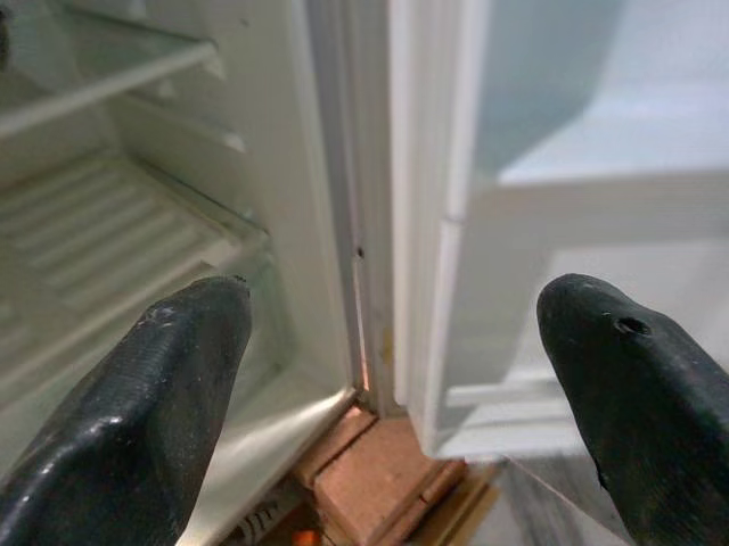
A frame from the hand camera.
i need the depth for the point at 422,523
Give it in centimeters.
Around 64.2 centimeters.
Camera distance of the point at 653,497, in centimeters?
About 6.6 centimeters from the camera.
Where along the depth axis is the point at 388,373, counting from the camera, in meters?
That's 0.506 meters.
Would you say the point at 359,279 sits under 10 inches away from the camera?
no
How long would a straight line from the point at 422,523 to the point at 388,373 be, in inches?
Roughly 11.1 inches.
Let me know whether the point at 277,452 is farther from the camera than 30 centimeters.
yes
